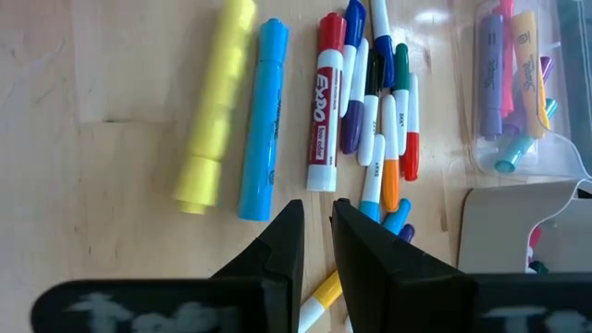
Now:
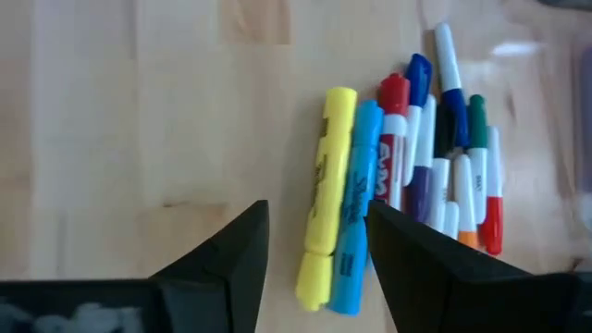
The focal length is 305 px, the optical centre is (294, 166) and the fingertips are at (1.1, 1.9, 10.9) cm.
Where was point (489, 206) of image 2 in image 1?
[409, 140]
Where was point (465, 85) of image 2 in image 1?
[393, 36]
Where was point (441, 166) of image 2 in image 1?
[372, 102]
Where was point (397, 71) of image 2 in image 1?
[335, 11]
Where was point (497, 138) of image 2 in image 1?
[416, 84]
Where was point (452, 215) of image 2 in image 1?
[380, 145]
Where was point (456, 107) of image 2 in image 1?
[385, 52]
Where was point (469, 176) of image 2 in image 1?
[394, 113]
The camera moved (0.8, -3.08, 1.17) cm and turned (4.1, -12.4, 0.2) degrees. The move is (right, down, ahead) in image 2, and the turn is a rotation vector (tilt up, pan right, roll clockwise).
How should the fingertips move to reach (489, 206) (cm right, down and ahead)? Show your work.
In image 1: (409, 140)
Lens distortion: small
Without the rotation = (409, 140) rotated by (-4.1, 12.4, -0.2) degrees = (492, 160)
Parallax in y = 160 - 206 = -46 px
Pixels from centre = 160 - 166 = -6 px
Depth = (focal length · move down - pixels from centre · move ahead) / parallax = (305 · (-3.08) - (-6) · 1.17) / (-46) = (-939.4 - (-7.02)) / (-46) = -932.38 / (-46) = 20.3 cm
Right of the camera = (x - centre x) · depth / focal length = (489 - 294) · 20.3 / 305 = 13.0 cm
Down from the camera = (y - centre y) · depth / focal length = (206 - 166) · 20.3 / 305 = 2.7 cm
From the fingertips = (right, down, depth) - fingertips = (13.0, 2.7, 20.3) - (1.1, 1.9, 10.9) = (11.9, 0.8, 9.4) cm
Between the fingers? no
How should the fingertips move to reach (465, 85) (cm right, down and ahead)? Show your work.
In image 1: (393, 36)
Lens distortion: small
Without the rotation = (393, 36) rotated by (-4.1, 12.4, -0.2) degrees = (468, 49)
Parallax in y = 49 - 85 = -36 px
Pixels from centre = 49 - 166 = -117 px
Depth = (focal length · move down - pixels from centre · move ahead) / parallax = (305 · (-3.08) - (-117) · 1.17) / (-36) = (-939.4 - (-136.89)) / (-36) = -802.51 / (-36) = 22.3 cm
Right of the camera ≈ 12.7 cm
Down from the camera ≈ -6.0 cm
From the fingertips = (right, down, depth) - fingertips = (12.7, -6.0, 22.3) - (1.1, 1.9, 10.9) = (11.6, -7.9, 11.4) cm
Between the fingers? no
